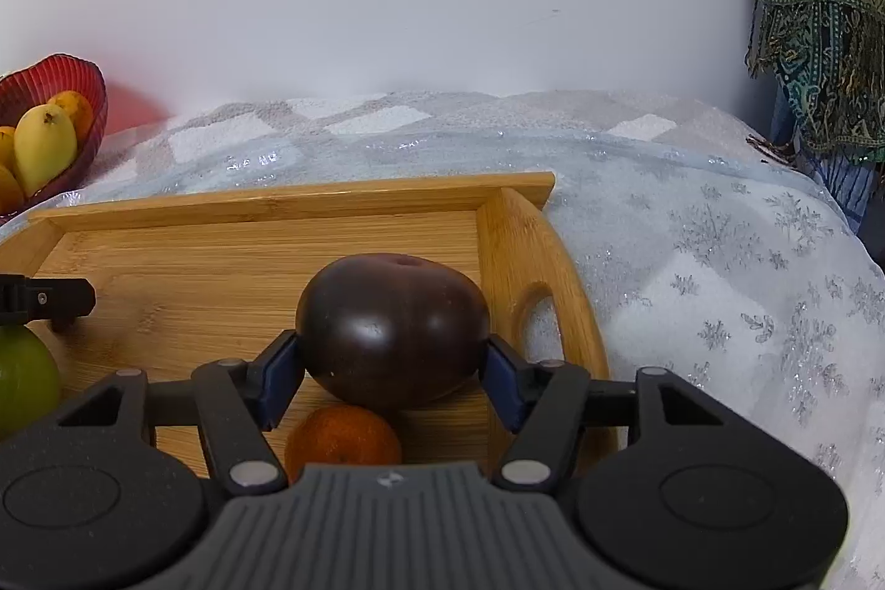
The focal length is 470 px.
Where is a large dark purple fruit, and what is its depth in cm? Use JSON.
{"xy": [392, 329], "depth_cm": 11.5}
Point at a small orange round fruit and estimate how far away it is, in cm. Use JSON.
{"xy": [343, 435], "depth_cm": 12.6}
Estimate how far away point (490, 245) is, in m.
0.22
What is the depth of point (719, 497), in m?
0.04
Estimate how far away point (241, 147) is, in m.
0.39
